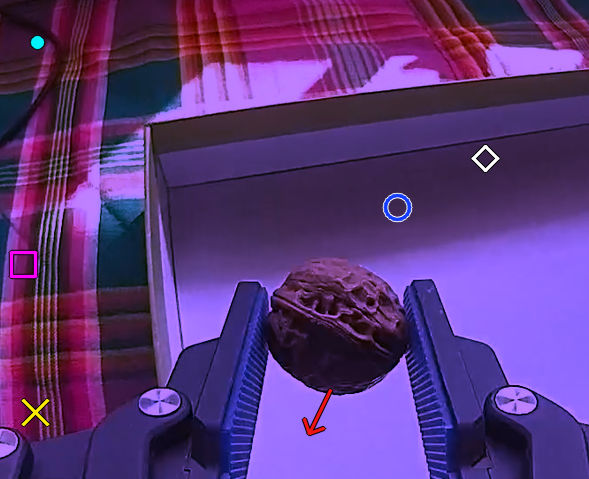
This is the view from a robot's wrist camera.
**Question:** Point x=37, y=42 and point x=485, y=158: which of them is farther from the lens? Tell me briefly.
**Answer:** Farther: point x=37, y=42

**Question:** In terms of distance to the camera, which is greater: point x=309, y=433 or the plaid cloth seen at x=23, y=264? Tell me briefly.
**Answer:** The plaid cloth seen at x=23, y=264.

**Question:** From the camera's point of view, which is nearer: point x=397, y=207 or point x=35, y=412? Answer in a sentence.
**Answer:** That's point x=35, y=412.

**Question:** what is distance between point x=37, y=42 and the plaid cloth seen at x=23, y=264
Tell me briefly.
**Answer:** Around 0.140 m.

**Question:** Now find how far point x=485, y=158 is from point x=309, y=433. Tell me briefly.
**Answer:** Roughly 0.125 m in a straight line.

